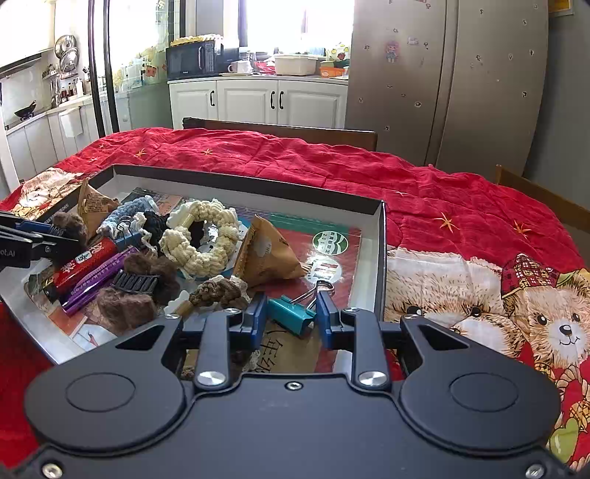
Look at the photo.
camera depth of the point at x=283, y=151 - 16.2 in
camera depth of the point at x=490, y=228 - 10.0 in
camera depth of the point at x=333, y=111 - 58.2 in
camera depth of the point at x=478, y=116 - 35.7 in
